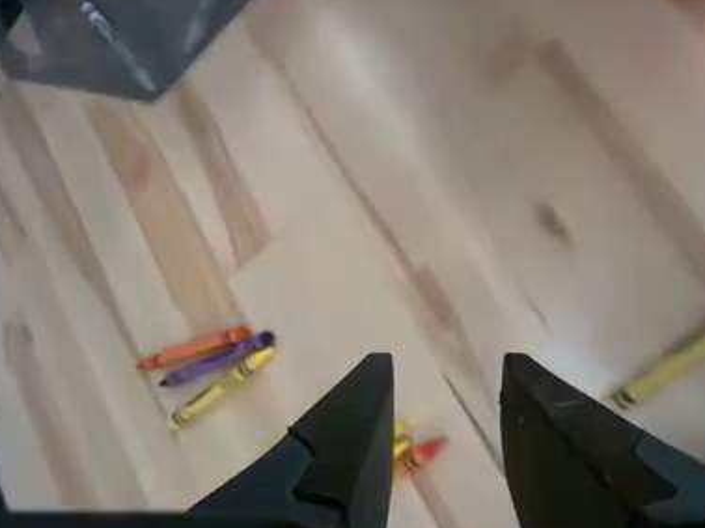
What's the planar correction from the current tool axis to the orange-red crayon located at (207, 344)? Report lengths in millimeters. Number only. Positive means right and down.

(-124, 102)

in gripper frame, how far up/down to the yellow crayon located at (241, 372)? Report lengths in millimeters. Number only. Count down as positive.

112

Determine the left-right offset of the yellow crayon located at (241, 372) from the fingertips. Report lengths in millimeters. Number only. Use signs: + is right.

-102

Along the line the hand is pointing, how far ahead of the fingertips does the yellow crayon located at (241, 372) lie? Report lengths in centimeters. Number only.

20.9

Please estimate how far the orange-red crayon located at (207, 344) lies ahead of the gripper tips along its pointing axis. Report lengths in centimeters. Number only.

22.4

